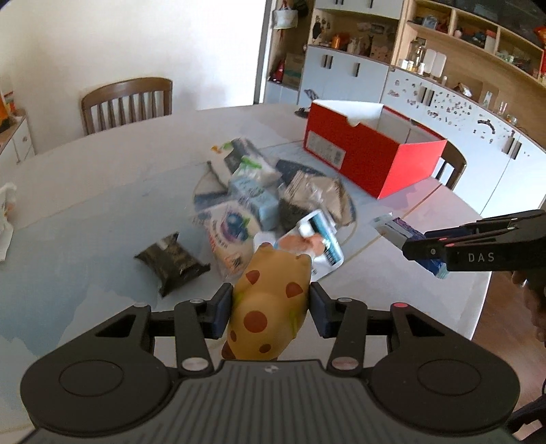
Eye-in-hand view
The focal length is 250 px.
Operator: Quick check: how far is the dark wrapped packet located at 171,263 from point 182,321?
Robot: ~15.8 cm.
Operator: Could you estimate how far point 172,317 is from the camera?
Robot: ~9.2 cm.
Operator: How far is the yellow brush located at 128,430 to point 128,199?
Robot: This image doesn't seem to have a yellow brush in it.
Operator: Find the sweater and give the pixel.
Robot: I'd need a view that shows the sweater, and this one doesn't.
